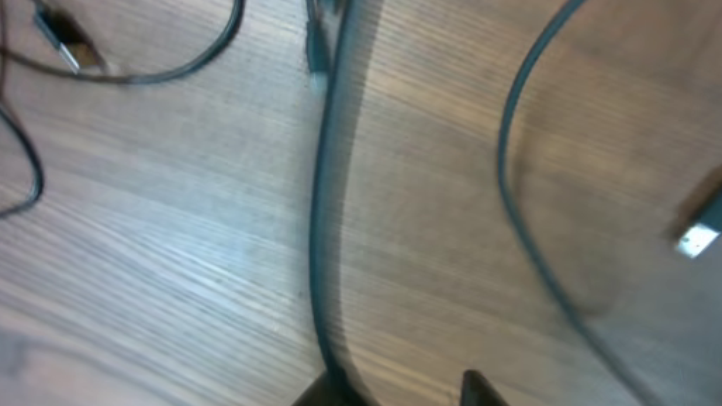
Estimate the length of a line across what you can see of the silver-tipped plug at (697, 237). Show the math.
True span ≈ 1.5 cm
Edge pixels: (683, 251), (709, 227)
Apparent span = √((709 − 683)² + (251 − 227)²) = 35 px
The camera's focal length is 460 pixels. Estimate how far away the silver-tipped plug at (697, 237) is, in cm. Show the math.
Distance from the camera = focal length × true span ÷ apparent span = 460 × 1.5 ÷ 35 = 19.7 cm
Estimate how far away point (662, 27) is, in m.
0.18
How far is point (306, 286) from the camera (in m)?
0.25
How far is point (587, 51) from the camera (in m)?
0.19
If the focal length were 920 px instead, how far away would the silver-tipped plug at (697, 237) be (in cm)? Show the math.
Distance from the camera = focal length × true span ÷ apparent span = 920 × 1.5 ÷ 35 = 39.4 cm
